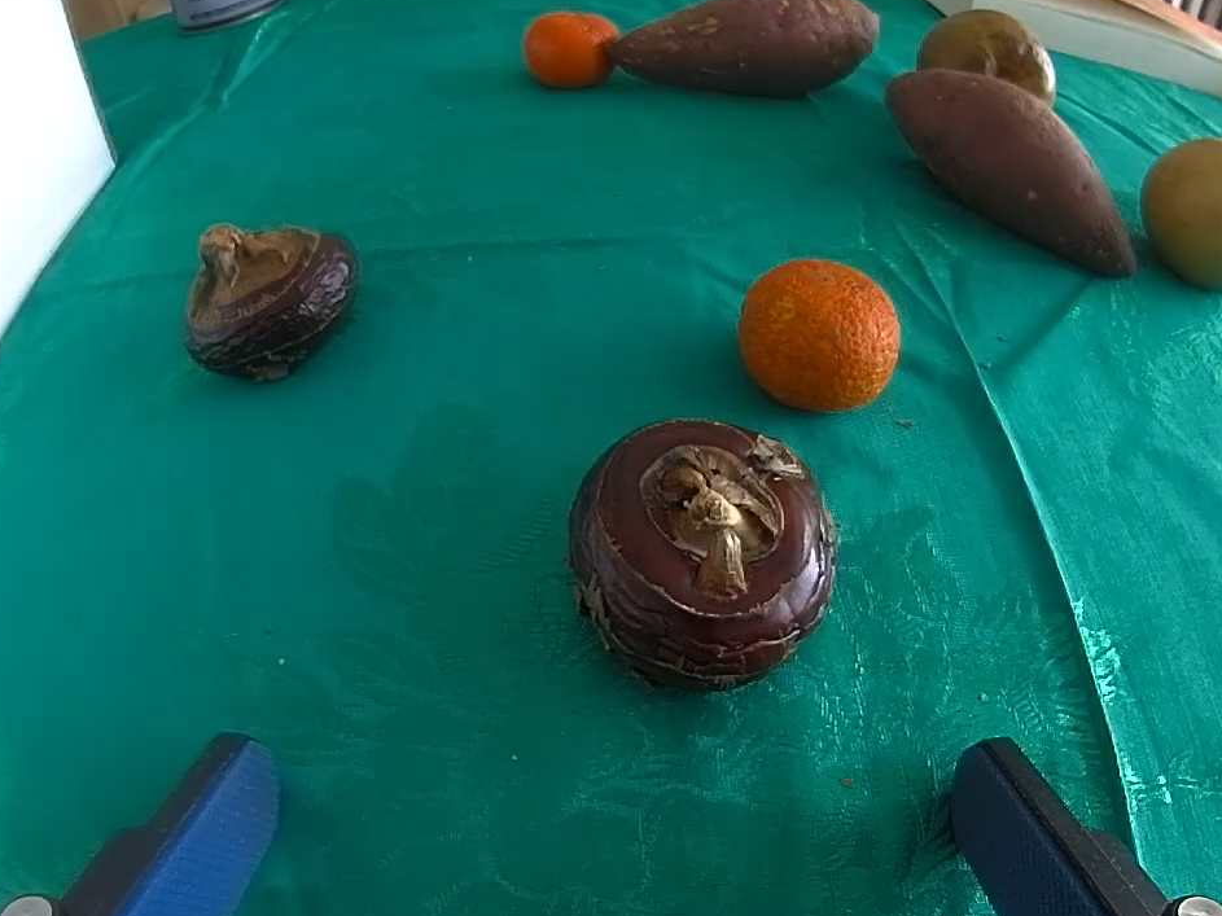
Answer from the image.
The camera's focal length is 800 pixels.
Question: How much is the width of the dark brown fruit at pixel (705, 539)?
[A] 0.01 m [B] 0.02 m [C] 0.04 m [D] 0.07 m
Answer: [C]

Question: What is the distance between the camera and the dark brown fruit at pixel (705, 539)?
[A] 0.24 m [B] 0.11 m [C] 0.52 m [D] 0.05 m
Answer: [B]

